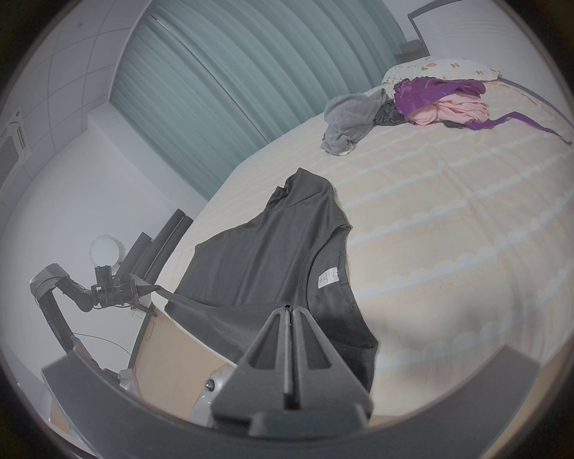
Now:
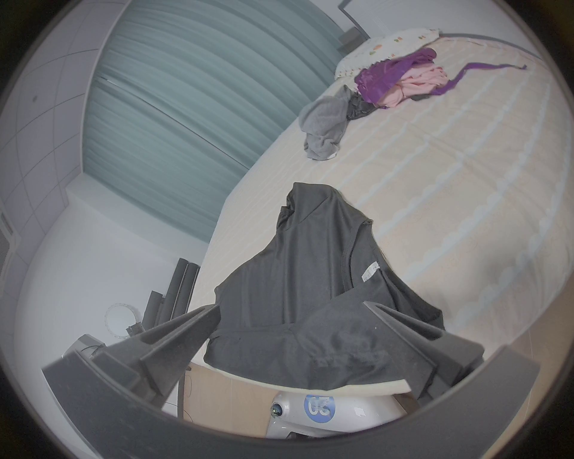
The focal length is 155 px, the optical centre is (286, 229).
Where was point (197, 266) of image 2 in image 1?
[191, 221]
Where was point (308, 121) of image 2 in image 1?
[333, 112]
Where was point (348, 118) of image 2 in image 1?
[375, 122]
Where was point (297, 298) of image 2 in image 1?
[257, 276]
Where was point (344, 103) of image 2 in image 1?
[376, 106]
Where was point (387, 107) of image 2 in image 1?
[417, 123]
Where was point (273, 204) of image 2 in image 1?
[274, 183]
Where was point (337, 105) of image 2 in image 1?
[368, 105]
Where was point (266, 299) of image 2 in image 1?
[232, 268]
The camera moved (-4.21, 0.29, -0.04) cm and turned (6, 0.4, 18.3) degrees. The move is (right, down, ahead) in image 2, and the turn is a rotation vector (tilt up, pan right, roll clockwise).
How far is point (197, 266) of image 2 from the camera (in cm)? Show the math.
Same point in image 1: (191, 221)
Lens distortion: too large to triangulate
Depth ≈ 223.8 cm
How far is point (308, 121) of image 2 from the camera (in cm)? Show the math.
Same point in image 1: (333, 112)
Lens distortion: too large to triangulate
Depth ≈ 42.3 cm
